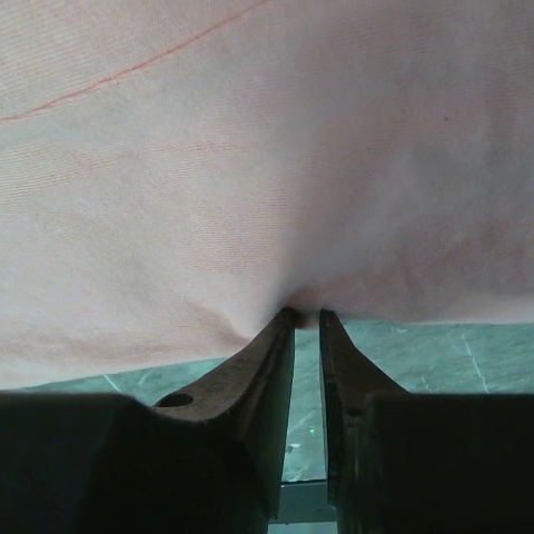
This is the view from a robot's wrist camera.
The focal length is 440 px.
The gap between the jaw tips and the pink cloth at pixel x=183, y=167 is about 0.067 meters.
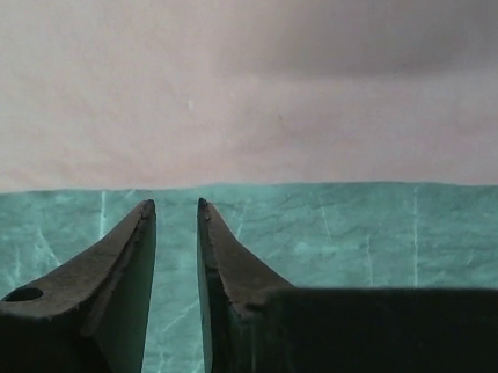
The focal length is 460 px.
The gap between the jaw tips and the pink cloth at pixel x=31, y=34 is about 0.112 meters.
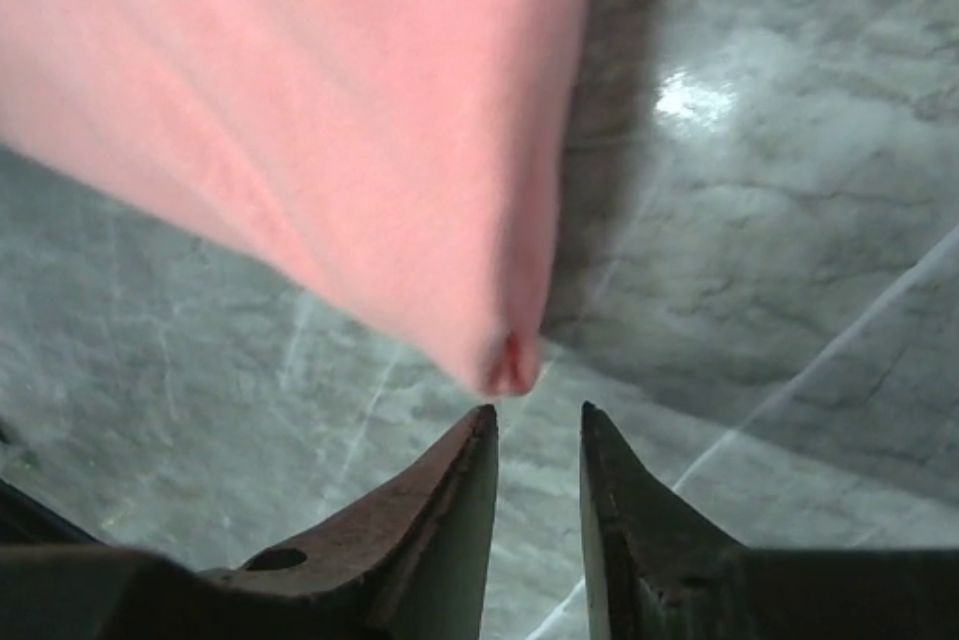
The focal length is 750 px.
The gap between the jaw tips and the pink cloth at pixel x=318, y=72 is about 0.076 meters.
